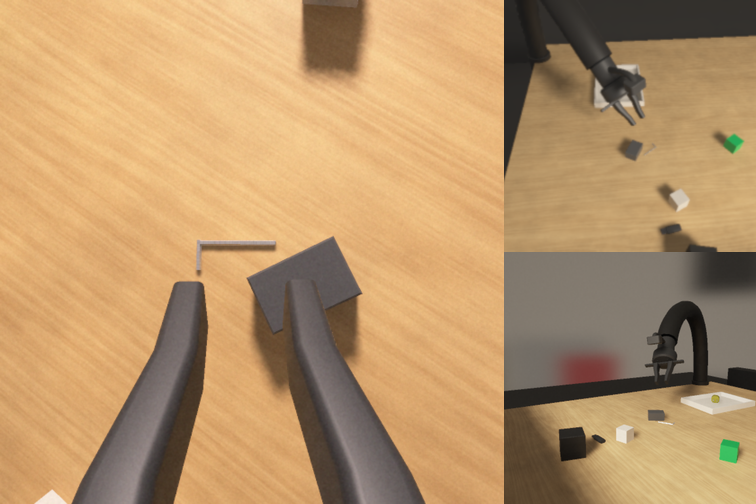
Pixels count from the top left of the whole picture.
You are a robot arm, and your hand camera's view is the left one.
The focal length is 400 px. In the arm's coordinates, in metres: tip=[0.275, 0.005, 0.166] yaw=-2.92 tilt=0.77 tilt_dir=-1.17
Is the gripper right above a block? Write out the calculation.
Block: at (299, 267)
Where the gripper would land if lowered vertically: (276, 294)
Offset right in the image ≈ 0.012 m
Offset up in the image ≈ 0.014 m
Image right, in the arm's axes = (cos(yaw), sin(yaw)) = (cos(-2.92), sin(-2.92)) = (-0.976, -0.220)
Image up, in the arm's axes = (-sin(yaw), cos(yaw)) = (0.220, -0.976)
Move = offset right × image right + offset up × image up = 0.012 × (-0.976, -0.220) + 0.014 × (0.220, -0.976) = (-0.009, -0.016) m
New position = tip + move = (0.275, 0.005) + (-0.009, -0.016) = (0.266, -0.011) m
Distance to move = √((-0.009)² + (-0.016)²) = 0.018 m
Lined up (within 0.02 m)? 0.018 < 0.02, so yes
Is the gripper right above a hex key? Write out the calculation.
Hex key: at (227, 243)
Where the gripper would land if lowered vertically: (276, 294)
Offset right in the image ≈ -0.030 m
Offset up in the image ≈ 0.029 m
Image right, in the arm's axes = (cos(yaw), sin(yaw)) = (cos(-2.92), sin(-2.92)) = (-0.976, -0.220)
Image up, in the arm's axes = (-sin(yaw), cos(yaw)) = (0.220, -0.976)
Move = offset right × image right + offset up × image up = -0.030 × (-0.976, -0.220) + 0.029 × (0.220, -0.976) = (0.036, -0.022) m
New position = tip + move = (0.275, 0.005) + (0.036, -0.022) = (0.311, -0.017) m
Distance to move = √(0.036² + (-0.022)²) = 0.042 m
Lined up (within 0.02 m)? 0.042 ≥ 0.02, so no
